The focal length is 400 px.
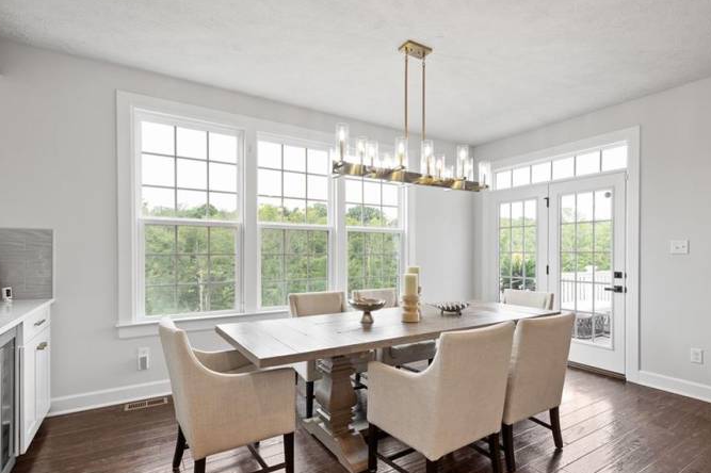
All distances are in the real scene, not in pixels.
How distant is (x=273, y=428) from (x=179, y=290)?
2040 mm

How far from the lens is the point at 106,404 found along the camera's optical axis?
3198 millimetres

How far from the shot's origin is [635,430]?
104 inches

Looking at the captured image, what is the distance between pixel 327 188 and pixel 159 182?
1641 millimetres

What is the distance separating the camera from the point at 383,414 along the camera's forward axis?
81.5 inches

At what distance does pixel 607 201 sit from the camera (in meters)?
4.00

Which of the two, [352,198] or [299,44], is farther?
[352,198]

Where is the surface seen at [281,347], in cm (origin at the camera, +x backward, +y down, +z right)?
(-199, 56, -36)

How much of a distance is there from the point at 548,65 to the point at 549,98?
75cm

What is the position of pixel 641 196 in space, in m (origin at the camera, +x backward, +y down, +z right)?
(-3.72, -0.38, 2.75)

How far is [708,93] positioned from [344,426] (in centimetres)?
399

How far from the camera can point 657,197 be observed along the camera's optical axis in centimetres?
360

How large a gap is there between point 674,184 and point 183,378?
4171mm

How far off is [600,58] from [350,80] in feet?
6.52

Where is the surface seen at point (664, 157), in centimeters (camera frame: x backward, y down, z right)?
(-356, -73, 284)

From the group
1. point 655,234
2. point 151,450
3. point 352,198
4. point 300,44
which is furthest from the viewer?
point 352,198

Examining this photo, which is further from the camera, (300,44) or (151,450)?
(300,44)

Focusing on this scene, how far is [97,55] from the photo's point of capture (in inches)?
126

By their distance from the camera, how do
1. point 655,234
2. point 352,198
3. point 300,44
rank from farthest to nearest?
point 352,198 → point 655,234 → point 300,44

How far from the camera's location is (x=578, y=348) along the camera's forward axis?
166 inches

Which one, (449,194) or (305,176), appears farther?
(449,194)

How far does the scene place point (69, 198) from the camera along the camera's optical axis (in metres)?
3.18

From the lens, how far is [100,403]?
318 cm
